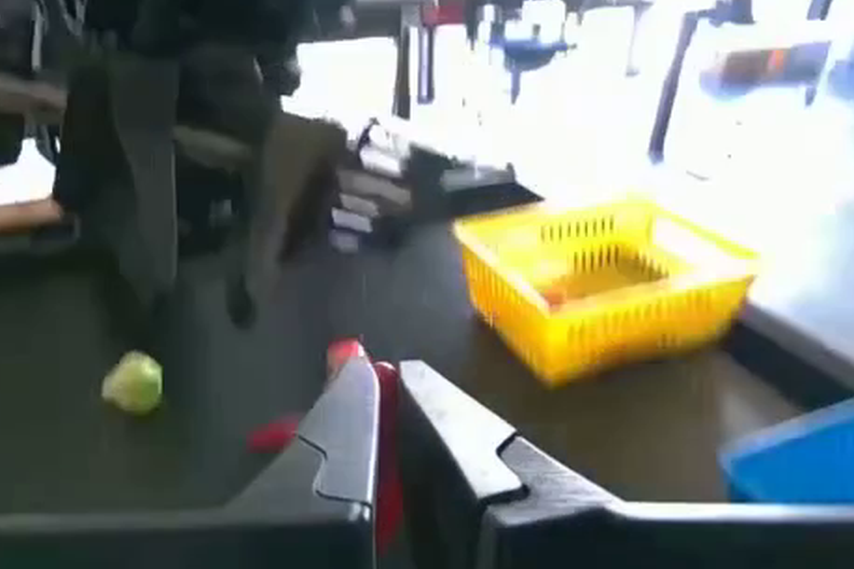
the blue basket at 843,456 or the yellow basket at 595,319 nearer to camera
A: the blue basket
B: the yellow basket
A
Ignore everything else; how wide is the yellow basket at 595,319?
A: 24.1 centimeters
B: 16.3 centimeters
B
